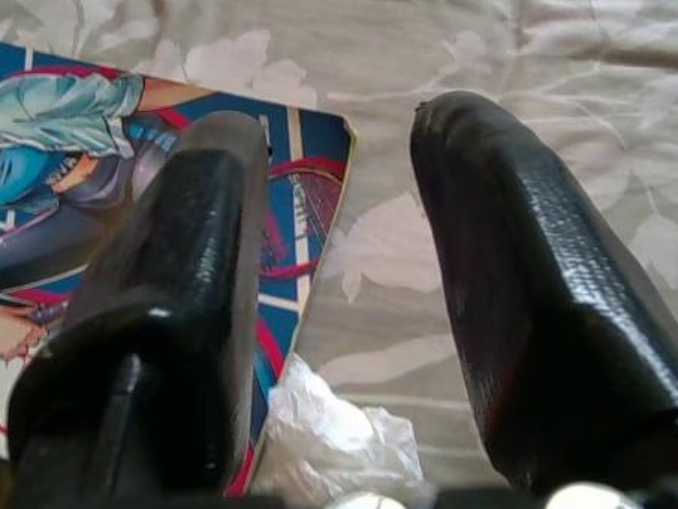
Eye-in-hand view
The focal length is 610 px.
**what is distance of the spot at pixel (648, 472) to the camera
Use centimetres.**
Along the camera's viewing axis, the spot at pixel (648, 472) is 7.0 centimetres out.

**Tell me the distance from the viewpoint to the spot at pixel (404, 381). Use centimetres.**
Relative to the camera, the spot at pixel (404, 381) sits at a depth of 22.3 centimetres.

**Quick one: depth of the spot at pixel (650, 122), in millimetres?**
From where the picture was taken, the spot at pixel (650, 122) is about 271 millimetres away.

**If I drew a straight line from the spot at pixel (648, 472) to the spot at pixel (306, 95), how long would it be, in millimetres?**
distance from the spot at pixel (648, 472) to the spot at pixel (306, 95) is roughly 223 millimetres

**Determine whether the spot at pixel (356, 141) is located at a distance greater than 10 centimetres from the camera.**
yep

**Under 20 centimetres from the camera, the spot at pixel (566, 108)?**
nope

